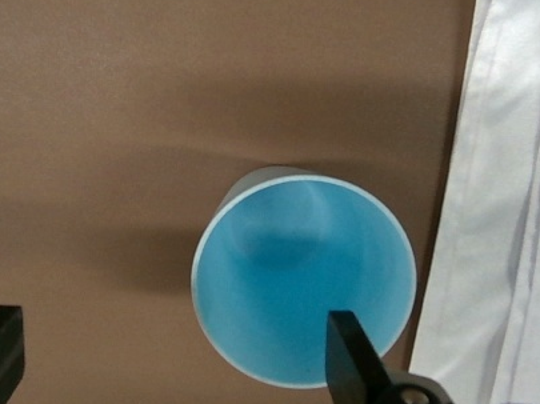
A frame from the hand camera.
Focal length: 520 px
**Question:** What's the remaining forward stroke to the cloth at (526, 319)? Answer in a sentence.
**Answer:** The fingertips would draw level with the cloth after a forward move of 9.1 cm.

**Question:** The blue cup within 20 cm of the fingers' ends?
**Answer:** yep

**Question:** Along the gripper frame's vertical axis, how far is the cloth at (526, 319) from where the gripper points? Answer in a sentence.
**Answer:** The up/down offset of the cloth at (526, 319) from the tool axis, in the gripper's own frame, is 3.8 cm down.

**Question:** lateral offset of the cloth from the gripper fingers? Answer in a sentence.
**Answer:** The TCP must translate sideways to align with the cloth, by 17.1 cm right.

